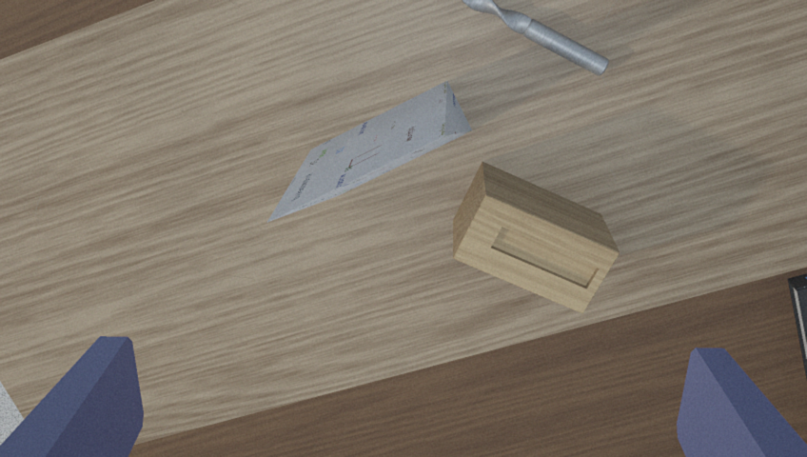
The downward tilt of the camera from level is 67°.
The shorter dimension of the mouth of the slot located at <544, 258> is 0.013 m.
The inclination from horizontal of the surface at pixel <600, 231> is 90°.
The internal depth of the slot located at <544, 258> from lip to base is 0.004 m.
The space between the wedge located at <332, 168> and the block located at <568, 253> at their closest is 0.018 m.
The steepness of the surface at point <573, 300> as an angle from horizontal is 0°.
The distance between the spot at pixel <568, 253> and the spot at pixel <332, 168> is 0.127 m.
